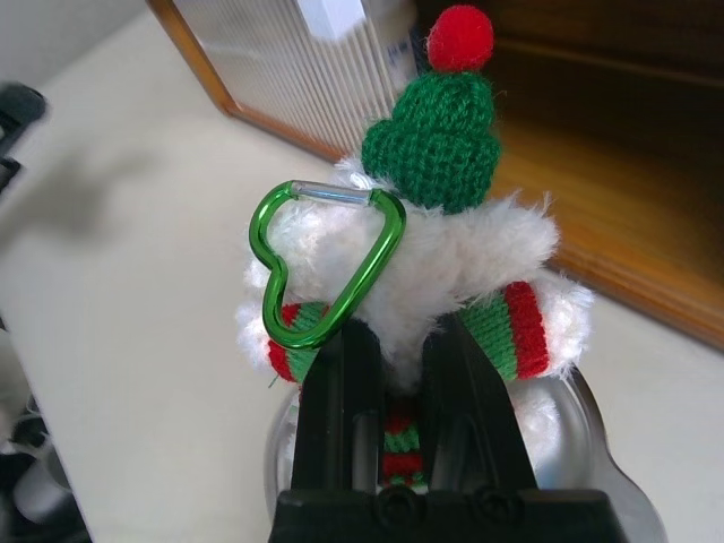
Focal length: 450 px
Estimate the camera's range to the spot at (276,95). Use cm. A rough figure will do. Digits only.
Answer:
33
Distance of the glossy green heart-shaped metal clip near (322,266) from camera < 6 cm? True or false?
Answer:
False.
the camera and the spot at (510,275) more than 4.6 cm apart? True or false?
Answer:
True.
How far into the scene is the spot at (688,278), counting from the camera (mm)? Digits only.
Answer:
213
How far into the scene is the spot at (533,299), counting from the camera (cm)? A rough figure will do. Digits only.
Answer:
10
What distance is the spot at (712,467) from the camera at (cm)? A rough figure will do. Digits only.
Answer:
18
